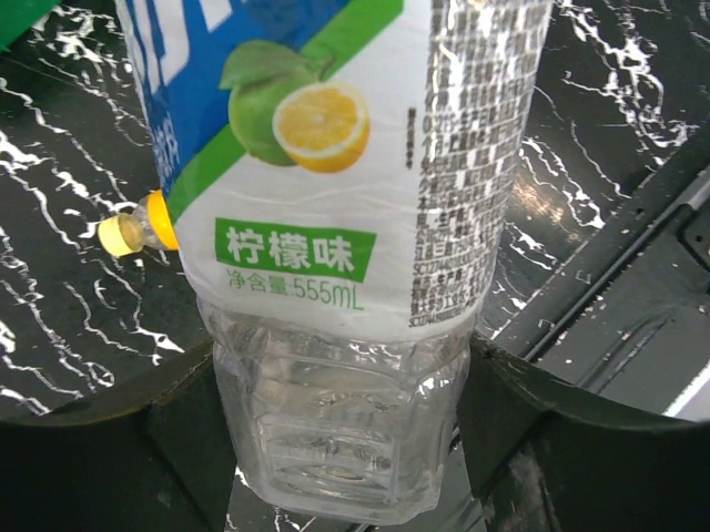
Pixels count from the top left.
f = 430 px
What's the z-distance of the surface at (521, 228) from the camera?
387 millimeters

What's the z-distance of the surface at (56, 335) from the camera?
351 millimeters

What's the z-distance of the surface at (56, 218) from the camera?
353 millimeters

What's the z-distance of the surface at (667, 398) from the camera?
393 millimeters

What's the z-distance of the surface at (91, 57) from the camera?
357 millimeters

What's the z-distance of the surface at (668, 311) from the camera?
395 millimeters

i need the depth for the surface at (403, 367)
81 millimeters

